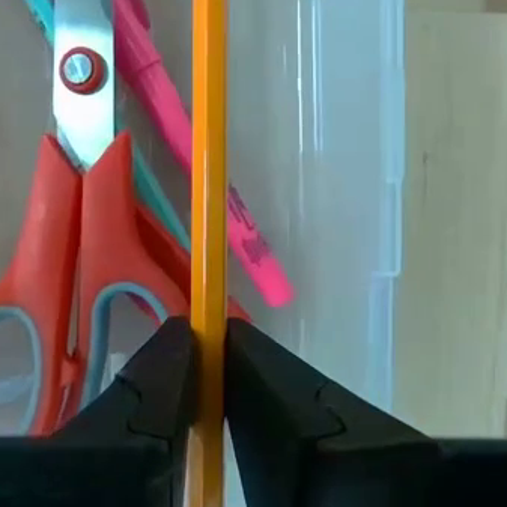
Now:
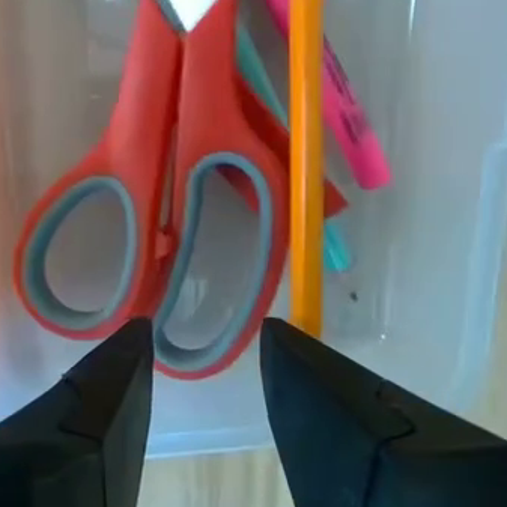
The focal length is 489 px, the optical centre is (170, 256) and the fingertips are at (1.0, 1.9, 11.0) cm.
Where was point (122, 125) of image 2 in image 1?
[26, 259]
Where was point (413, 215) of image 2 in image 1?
[315, 329]
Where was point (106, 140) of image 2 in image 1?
[11, 273]
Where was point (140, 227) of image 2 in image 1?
[46, 353]
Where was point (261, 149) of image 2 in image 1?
[160, 278]
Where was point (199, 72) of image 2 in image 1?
[97, 210]
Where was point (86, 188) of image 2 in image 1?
out of view
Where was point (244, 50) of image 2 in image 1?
[147, 185]
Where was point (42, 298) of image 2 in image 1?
out of view
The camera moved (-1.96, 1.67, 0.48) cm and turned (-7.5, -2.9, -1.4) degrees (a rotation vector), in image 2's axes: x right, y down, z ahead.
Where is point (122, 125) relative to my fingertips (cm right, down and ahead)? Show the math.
In image 1: (26, 259)
Lens distortion: small
Corrected for the turn = (26, 259) rotated by (7.5, 2.9, 1.4) degrees = (52, 192)
Disparity in x = 52 - 122 = -70 px
Pixels from centre = 52 - 170 = -118 px
Depth = (focal length * move right - pixels from centre * move ahead) / disparity = (489 * (-1.96) - (-118) * 0.48) / (-70) = (-958.44 - (-56.64)) / (-70) = -901.8 / (-70) = 12.9 cm
Right of the camera = (x - centre x) * depth / focal length = (122 - 170) * 12.9 / 489 = -1.3 cm
Down from the camera = (y - centre y) * depth / focal length = (125 - 256) * 12.9 / 489 = -3.5 cm
From the fingertips = (right, down, depth) - fingertips = (-1.3, -3.5, 12.9) - (1.0, 1.9, 11.0) = (-2.3, -5.4, 1.9) cm
If I closed now, would that point be between the fingertips? no
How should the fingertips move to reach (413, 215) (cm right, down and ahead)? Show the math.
In image 1: (315, 329)
Lens distortion: small
Corrected for the turn = (315, 329) rotated by (7.5, 2.9, 1.4) degrees = (339, 269)
Disparity in x = 339 - 413 = -74 px
Pixels from centre = 339 - 170 = 169 px
Depth = (focal length * move right - pixels from centre * move ahead) / disparity = (489 * (-1.96) - 169 * 0.48) / (-74) = (-958.44 - 81.12) / (-74) = -1039.56 / (-74) = 14.0 cm
Right of the camera = (x - centre x) * depth / focal length = (413 - 170) * 14.0 / 489 = 7.0 cm
Down from the camera = (y - centre y) * depth / focal length = (215 - 256) * 14.0 / 489 = -1.2 cm
From the fingertips = (right, down, depth) - fingertips = (7.0, -1.2, 14.0) - (1.0, 1.9, 11.0) = (6.0, -3.1, 3.0) cm
If I closed now, would that point be between the fingertips? no
